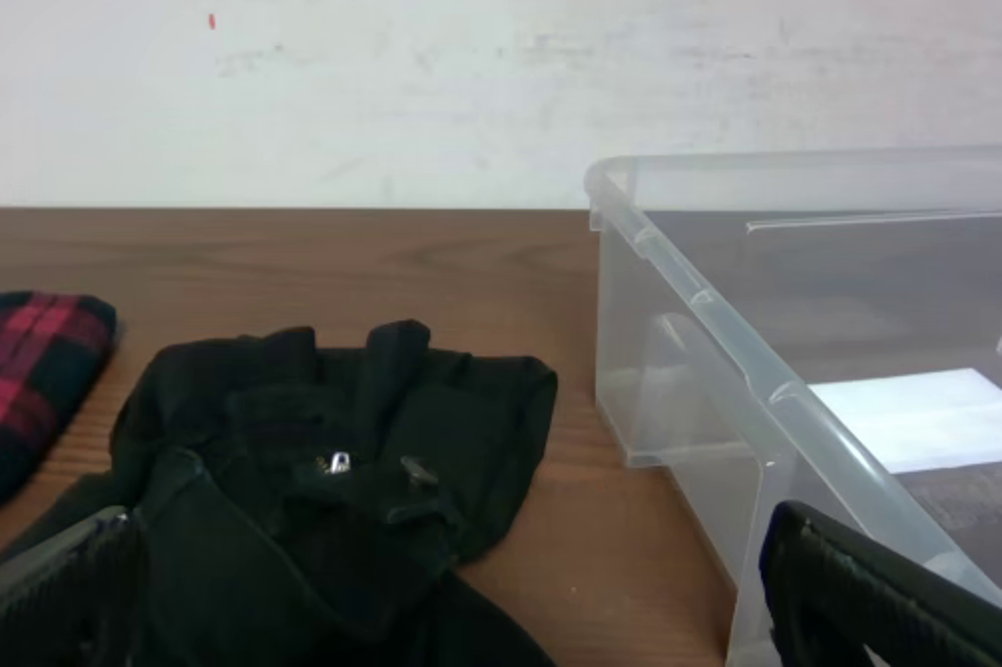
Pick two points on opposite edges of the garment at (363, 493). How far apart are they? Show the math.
True size ≈ 18.6 cm
Edge pixels: (67, 492), (525, 495)
Size in pixels = √((525 − 67)² + (495 − 492)²) = 458 px
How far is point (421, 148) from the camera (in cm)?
57.8
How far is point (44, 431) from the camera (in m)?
0.329
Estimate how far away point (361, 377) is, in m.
0.292
